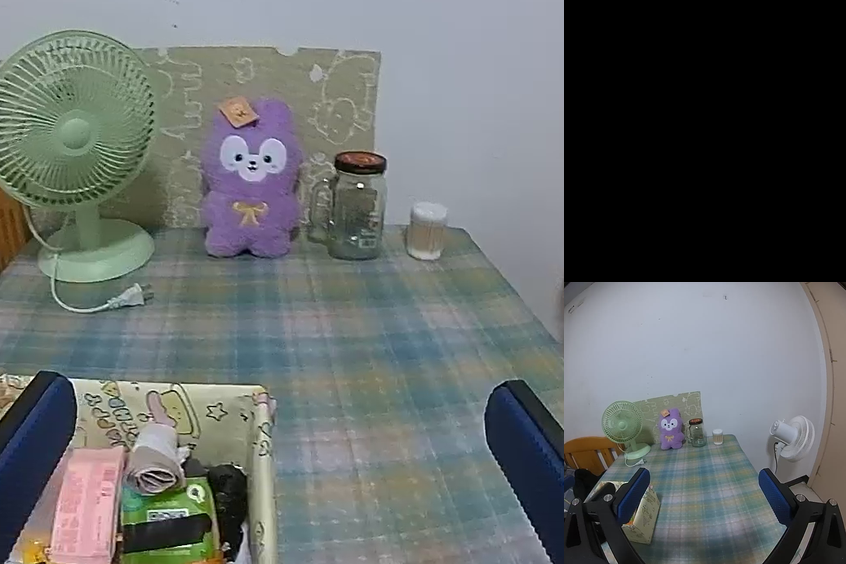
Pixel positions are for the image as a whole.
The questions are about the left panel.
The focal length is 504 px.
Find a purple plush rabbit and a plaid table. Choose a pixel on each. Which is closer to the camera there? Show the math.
Purple plush rabbit: at (250, 186), depth ≈ 67.2 cm
Plaid table: at (354, 358), depth ≈ 50.3 cm
Comparison: 50.3 < 67.2
Closer to the camera: plaid table
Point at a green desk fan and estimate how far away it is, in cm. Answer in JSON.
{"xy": [72, 153], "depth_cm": 52.1}
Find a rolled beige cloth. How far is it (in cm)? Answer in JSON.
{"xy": [154, 467], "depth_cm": 24.5}
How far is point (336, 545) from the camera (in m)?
0.304
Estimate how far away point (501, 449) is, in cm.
9.4
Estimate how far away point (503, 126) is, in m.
0.757
